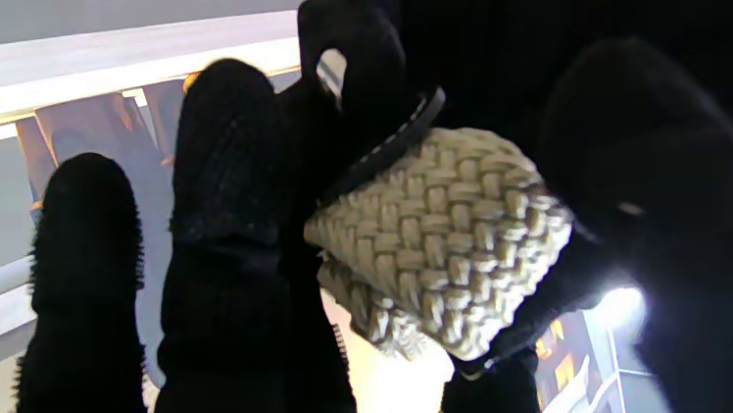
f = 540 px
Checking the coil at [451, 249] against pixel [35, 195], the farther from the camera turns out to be pixel [35, 195].
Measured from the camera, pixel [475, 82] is 0.154m away.
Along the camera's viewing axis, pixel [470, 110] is 0.158m out.
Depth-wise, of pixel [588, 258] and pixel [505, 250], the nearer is pixel [505, 250].
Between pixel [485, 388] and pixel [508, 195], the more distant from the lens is pixel [485, 388].
